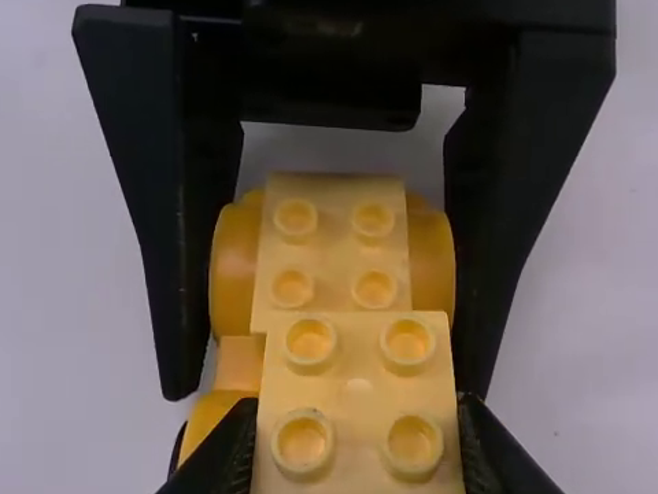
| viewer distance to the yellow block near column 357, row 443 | 3.3 inches |
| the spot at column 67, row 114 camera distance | 7.3 inches |
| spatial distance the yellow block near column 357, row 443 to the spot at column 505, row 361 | 2.8 inches |
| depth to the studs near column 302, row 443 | 3.3 inches |
